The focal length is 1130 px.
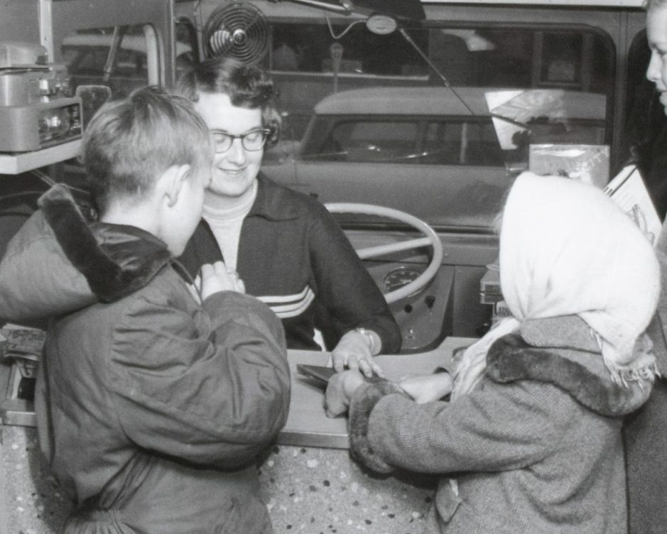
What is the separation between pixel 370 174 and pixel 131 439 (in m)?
2.20

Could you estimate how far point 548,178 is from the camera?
6.40ft

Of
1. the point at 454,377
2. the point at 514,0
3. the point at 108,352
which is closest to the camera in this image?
the point at 108,352

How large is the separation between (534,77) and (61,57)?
1.66 metres

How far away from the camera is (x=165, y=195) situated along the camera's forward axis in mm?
1975

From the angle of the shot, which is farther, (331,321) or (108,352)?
(331,321)

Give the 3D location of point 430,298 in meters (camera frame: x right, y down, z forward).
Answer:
(0.33, 0.11, 3.79)

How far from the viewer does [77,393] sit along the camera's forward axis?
1928 mm

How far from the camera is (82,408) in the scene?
1.93 meters

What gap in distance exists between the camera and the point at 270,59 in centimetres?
392

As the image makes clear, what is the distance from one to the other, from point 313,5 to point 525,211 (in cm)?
188

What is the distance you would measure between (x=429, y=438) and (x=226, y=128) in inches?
40.0

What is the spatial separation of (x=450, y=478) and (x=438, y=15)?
2086 mm

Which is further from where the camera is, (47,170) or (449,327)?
(449,327)

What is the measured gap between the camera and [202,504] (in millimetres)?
2025

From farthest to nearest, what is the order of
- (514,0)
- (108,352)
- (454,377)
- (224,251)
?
(514,0)
(224,251)
(454,377)
(108,352)

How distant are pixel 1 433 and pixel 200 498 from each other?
68 centimetres

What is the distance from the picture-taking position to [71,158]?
9.39 ft

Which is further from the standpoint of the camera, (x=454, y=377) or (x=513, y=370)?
(x=454, y=377)

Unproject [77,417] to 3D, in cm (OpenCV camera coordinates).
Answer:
(-44, 26, 194)

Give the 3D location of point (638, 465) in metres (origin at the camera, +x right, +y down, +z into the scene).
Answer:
(0.61, 0.39, 2.26)

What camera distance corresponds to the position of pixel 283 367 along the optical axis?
2.03 metres

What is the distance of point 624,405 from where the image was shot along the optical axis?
1.93m
